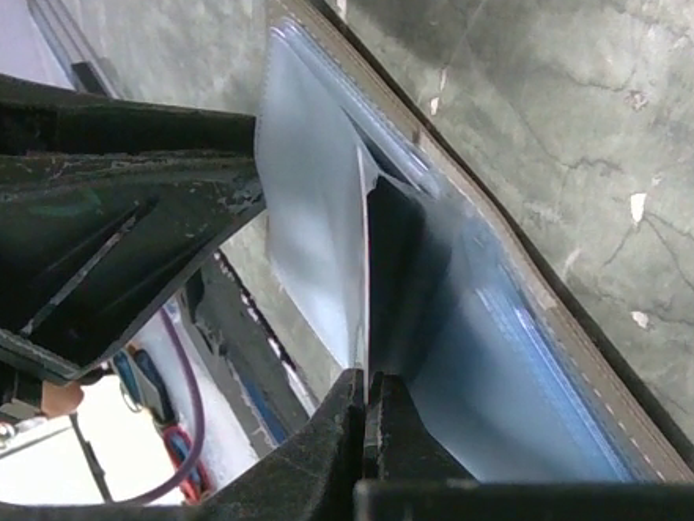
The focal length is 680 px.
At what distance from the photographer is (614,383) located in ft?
0.353

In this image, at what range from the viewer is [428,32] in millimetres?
127

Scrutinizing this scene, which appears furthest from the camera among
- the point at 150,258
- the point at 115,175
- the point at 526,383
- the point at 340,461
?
the point at 150,258

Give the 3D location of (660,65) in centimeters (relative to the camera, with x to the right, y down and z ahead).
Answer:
(4.0, -2.5, 8.5)

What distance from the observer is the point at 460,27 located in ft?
0.387

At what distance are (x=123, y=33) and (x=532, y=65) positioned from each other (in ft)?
0.971

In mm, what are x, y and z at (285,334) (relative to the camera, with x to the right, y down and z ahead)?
(-24, 30, 273)

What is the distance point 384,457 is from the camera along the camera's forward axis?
91 mm

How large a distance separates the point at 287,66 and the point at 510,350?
8.8 cm

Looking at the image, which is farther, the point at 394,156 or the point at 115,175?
the point at 115,175

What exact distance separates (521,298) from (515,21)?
0.046 meters

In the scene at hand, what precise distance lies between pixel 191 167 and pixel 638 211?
0.125 metres

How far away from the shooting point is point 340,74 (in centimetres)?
15.0

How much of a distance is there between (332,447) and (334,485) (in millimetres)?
12

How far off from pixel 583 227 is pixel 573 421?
0.113 ft

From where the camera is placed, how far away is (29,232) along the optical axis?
181 mm

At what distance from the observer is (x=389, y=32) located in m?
0.138

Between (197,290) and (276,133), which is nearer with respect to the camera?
(276,133)

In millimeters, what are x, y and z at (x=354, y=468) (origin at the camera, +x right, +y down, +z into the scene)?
(1, 30, 97)

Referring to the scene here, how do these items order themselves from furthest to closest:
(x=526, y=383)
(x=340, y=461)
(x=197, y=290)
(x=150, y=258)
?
(x=197, y=290)
(x=150, y=258)
(x=526, y=383)
(x=340, y=461)

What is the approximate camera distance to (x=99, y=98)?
0.199 metres

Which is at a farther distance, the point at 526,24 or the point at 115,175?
the point at 115,175

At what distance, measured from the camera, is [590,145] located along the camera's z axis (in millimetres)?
99
